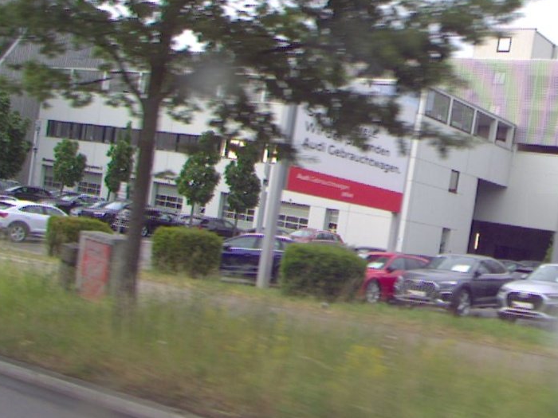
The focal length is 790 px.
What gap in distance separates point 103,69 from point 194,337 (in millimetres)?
4011

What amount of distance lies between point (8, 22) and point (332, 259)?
8114 mm

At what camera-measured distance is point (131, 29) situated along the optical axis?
851 cm

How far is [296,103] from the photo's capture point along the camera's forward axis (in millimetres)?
9256

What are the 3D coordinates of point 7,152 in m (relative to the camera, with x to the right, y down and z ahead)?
(-11.48, -2.27, 37.68)

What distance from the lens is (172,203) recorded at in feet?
231

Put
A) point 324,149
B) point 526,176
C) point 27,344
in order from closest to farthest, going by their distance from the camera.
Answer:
point 27,344 → point 324,149 → point 526,176

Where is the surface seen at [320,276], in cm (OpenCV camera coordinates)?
(88, 135, 1645)

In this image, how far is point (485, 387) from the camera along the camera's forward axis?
706 centimetres

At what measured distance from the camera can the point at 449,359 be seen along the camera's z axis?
298 inches

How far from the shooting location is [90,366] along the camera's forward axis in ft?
26.4

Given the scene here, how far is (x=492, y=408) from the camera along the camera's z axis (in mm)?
6505

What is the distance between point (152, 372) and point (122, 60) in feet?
13.3

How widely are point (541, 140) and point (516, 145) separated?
2.39 metres

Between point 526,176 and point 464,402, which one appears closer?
point 464,402

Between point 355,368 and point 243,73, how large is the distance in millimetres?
4594

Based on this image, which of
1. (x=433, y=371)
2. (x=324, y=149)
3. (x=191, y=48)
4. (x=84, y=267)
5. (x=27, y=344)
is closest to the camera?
(x=433, y=371)

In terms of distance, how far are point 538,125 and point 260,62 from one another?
190 ft

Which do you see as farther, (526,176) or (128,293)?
(526,176)

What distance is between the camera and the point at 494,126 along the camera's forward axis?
201 ft

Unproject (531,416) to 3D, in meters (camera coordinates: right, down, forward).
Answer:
(2.04, 1.62, 6.06)

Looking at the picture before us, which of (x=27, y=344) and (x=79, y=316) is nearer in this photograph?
(x=27, y=344)

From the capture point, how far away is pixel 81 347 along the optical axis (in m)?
8.71
